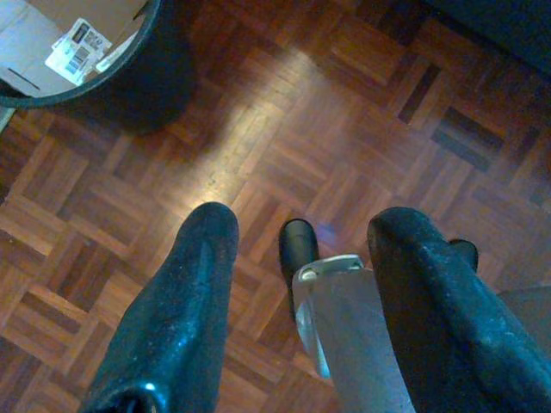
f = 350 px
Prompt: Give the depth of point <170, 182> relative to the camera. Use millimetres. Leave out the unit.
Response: 647

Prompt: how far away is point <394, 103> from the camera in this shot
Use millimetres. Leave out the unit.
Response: 652

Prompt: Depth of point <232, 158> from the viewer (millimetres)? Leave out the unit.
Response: 649

